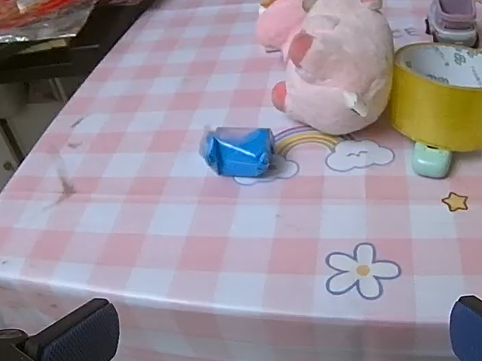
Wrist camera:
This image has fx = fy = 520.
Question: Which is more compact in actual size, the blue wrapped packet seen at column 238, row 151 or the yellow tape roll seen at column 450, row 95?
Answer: the blue wrapped packet

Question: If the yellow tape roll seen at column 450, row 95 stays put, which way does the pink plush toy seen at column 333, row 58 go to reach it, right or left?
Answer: right

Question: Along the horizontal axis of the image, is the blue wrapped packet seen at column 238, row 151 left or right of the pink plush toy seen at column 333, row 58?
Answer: left

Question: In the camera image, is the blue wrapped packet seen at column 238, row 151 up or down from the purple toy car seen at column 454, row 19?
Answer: down

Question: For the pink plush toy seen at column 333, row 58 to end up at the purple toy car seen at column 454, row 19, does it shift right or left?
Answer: right

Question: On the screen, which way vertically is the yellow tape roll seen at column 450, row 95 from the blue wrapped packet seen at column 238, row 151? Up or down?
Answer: up

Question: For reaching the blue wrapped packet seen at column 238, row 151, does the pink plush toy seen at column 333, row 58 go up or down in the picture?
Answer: down

